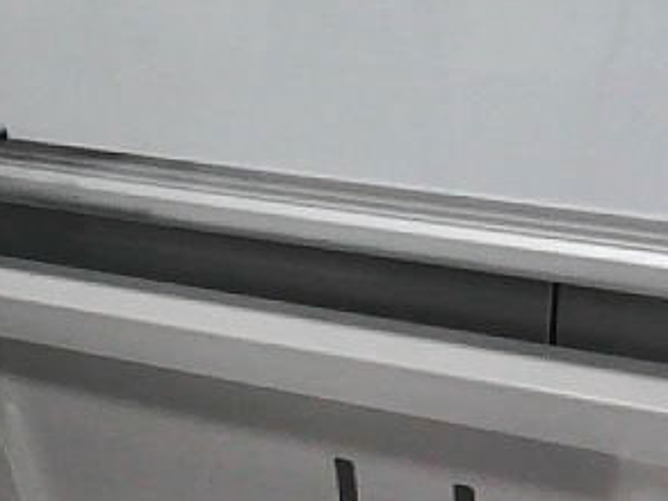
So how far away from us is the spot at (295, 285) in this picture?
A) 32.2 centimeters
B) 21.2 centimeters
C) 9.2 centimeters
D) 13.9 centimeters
A
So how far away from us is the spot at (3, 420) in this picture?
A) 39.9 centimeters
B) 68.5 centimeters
A
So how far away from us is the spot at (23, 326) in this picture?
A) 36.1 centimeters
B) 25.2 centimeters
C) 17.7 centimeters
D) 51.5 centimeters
A
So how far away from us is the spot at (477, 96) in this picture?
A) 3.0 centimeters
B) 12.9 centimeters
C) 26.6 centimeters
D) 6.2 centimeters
C
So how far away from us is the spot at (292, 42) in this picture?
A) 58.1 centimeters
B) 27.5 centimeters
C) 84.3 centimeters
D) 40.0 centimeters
B
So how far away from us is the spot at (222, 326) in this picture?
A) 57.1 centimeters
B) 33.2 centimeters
B
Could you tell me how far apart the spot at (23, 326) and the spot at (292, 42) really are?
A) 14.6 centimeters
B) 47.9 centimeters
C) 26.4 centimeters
A
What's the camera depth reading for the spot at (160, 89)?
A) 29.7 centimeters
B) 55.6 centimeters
A
